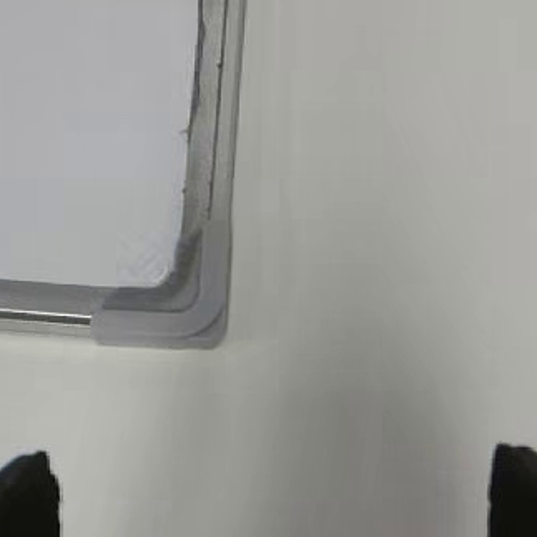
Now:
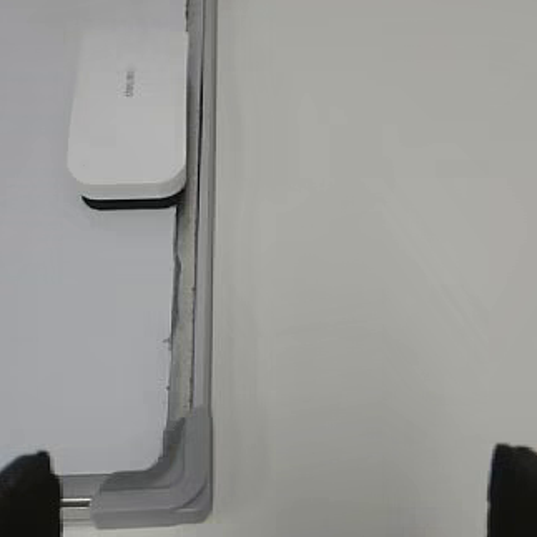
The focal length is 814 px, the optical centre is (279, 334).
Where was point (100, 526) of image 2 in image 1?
[101, 343]
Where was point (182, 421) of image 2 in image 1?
[198, 233]
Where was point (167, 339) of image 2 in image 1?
[184, 130]
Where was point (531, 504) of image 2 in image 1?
on the gripper
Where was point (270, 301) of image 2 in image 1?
[309, 88]
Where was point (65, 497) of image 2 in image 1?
[63, 312]
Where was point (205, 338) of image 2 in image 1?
[229, 130]
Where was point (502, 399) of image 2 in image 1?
out of view
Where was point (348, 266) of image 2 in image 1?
[408, 50]
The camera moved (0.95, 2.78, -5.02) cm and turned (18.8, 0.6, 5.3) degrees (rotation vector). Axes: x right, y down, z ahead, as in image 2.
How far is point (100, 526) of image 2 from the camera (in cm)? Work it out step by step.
In image 1: (101, 343)
Lens distortion: small
With the camera's turn undone = (101, 343) rotated by (-18.8, -0.6, -5.3) degrees = (95, 640)
Disparity in y = 640 - 526 = 114 px
Pixels from centre = 640 - 334 = 306 px
Depth = (focal length * move down - pixels from centre * move ahead) / disparity = (814 * 2.78 - 306 * (-5.02)) / 114 = (2262.92 - (-1536.12)) / 114 = 3799.04 / 114 = 33.3 cm
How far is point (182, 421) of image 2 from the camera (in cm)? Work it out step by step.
In image 1: (198, 233)
Lens distortion: small
With the camera's turn undone = (198, 233) rotated by (-18.8, -0.6, -5.3) degrees = (191, 511)
Disparity in y = 511 - 421 = 90 px
Pixels from centre = 511 - 334 = 177 px
Depth = (focal length * move down - pixels from centre * move ahead) / disparity = (814 * 2.78 - 177 * (-5.02)) / 90 = (2262.92 - (-888.54)) / 90 = 3151.46 / 90 = 35.0 cm
